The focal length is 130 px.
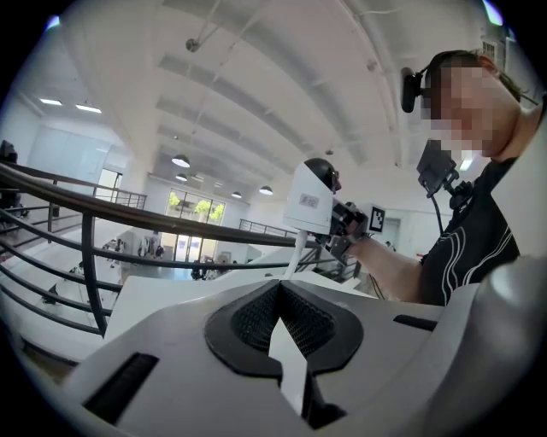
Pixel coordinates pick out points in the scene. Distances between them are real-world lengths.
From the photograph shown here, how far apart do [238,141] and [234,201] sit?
15.067 feet

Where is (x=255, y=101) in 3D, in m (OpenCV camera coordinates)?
(-0.595, -3.030, 2.625)

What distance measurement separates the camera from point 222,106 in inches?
110.01

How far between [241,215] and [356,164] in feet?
23.87

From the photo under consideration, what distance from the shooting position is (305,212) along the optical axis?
0.566 feet

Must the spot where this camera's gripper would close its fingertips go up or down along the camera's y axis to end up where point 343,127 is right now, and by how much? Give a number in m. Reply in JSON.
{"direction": "up", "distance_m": 2.394}

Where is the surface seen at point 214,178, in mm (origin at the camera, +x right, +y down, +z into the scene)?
(-3603, -2223, 6661)

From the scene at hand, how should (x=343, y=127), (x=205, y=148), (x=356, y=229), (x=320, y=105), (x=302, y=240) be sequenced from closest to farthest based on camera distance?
(x=302, y=240)
(x=356, y=229)
(x=320, y=105)
(x=343, y=127)
(x=205, y=148)

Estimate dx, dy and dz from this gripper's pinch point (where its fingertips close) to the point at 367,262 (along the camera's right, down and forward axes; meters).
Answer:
(0.203, 0.051, 0.149)

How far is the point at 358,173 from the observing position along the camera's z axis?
4.07 meters

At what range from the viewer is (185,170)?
19.684 feet

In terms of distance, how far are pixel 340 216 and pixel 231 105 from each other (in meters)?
4.25

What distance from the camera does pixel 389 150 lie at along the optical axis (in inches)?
108.20

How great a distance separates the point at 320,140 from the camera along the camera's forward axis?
361.4 cm

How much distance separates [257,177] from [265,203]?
1.56 meters

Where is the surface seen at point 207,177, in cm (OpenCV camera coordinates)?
(-389.5, -226.5, 639.9)

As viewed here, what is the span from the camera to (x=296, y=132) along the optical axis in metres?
3.60

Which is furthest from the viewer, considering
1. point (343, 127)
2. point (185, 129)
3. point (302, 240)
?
point (185, 129)

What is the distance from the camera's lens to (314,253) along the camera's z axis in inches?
173.57

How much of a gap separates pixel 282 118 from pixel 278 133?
52.0cm

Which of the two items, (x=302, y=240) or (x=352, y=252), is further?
(x=352, y=252)

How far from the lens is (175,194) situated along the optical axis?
638.0 centimetres

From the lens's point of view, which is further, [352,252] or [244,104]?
[244,104]

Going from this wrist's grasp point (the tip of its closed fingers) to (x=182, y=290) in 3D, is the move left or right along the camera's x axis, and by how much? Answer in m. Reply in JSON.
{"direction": "left", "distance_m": 0.421}

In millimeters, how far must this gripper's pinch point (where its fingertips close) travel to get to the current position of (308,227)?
81

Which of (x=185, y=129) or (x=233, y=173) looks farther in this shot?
(x=233, y=173)

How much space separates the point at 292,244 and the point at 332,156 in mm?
4416
